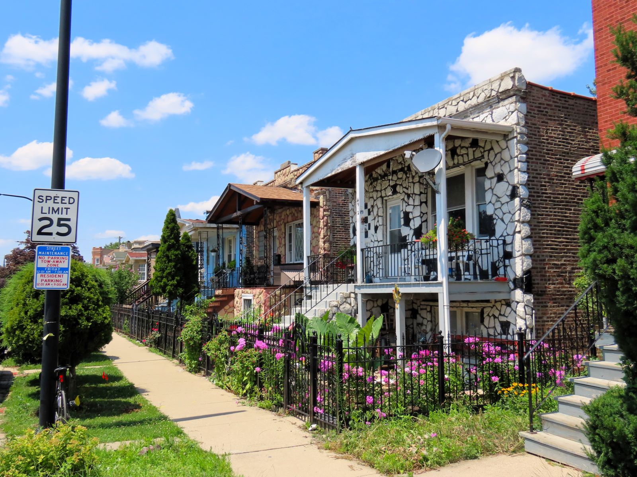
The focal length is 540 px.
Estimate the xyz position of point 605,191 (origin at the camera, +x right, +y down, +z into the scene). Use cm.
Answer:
(241, -40, 452)

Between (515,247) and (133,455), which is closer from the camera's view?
(133,455)

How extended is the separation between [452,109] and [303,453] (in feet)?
29.7

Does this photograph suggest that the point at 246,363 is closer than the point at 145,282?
Yes

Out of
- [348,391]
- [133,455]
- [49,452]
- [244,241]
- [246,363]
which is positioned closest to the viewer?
[49,452]

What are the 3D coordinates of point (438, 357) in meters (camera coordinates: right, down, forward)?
(1.65, 1.63, 7.37)

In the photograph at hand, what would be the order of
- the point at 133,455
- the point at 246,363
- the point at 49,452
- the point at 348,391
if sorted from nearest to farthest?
the point at 49,452 → the point at 133,455 → the point at 348,391 → the point at 246,363

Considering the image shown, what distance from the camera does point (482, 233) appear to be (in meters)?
11.6

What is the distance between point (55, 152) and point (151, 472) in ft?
13.3

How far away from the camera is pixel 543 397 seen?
6.51 meters

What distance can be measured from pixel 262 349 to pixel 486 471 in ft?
14.8

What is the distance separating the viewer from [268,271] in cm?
1928

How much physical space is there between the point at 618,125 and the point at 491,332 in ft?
24.5

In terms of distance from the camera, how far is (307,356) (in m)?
7.61

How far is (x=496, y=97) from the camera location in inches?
444

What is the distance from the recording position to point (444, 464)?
566cm

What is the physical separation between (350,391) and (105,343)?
15.5ft

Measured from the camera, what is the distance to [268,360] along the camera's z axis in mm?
8805

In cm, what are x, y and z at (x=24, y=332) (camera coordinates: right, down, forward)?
(-466, 149, 853)

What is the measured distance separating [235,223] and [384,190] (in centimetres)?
908

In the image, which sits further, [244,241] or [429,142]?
[244,241]

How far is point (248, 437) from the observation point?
22.7 feet

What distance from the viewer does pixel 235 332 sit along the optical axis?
33.4 feet
